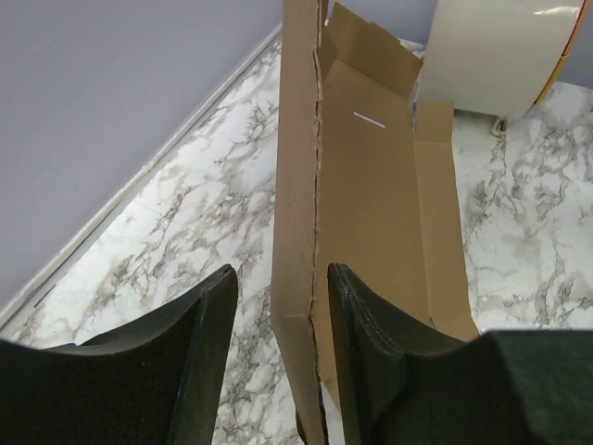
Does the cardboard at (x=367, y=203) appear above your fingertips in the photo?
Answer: yes
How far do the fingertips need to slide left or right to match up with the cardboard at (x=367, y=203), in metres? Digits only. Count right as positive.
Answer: 0.090
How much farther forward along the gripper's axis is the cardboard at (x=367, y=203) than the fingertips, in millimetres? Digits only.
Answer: 220
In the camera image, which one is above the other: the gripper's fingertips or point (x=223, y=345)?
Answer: the gripper's fingertips
